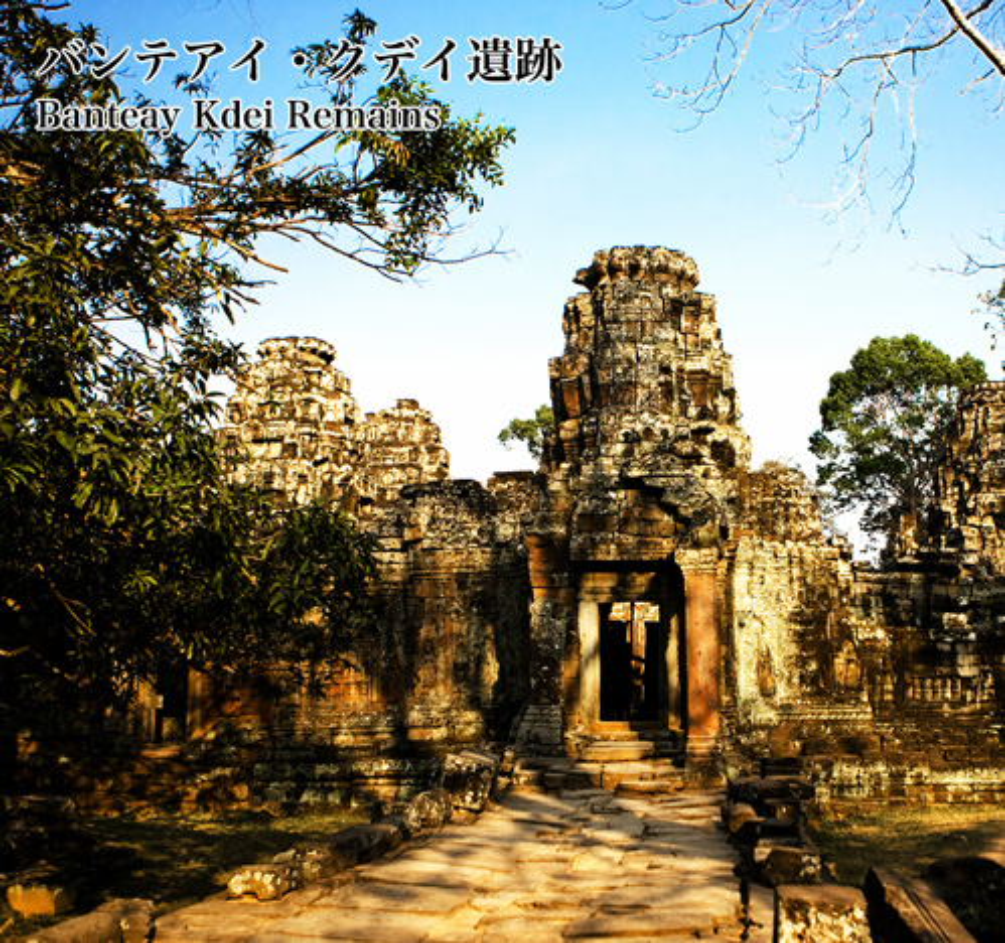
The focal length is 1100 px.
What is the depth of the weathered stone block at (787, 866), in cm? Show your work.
Edge pixels: (760, 868), (821, 865)
Actual size ≈ 34.0 cm
Size in pixels = √((821 - 760)² + (868 - 865)²) = 61 px
Depth = focal length × actual size / size in pixels = 1100 × 34.0 / 61 = 613.1 cm
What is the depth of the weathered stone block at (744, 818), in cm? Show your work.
Edge pixels: (726, 826), (755, 811)
Actual size ≈ 24.7 cm
Size in pixels = √((755 - 726)² + (826 - 811)²) = 33 px
Depth = focal length × actual size / size in pixels = 1100 × 24.7 / 33 = 823.3 cm
